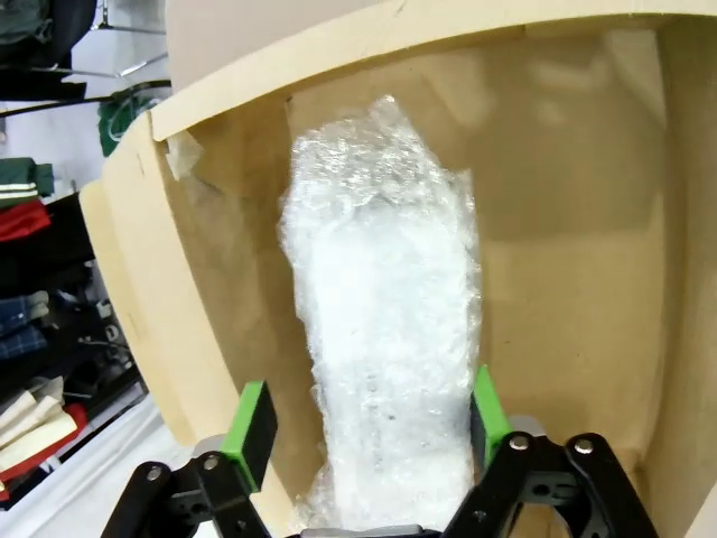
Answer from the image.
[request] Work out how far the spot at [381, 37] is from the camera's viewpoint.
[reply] about 8.1 cm
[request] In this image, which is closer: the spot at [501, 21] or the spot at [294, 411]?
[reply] the spot at [501, 21]
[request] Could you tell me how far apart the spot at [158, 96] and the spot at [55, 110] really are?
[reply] about 118.8 cm
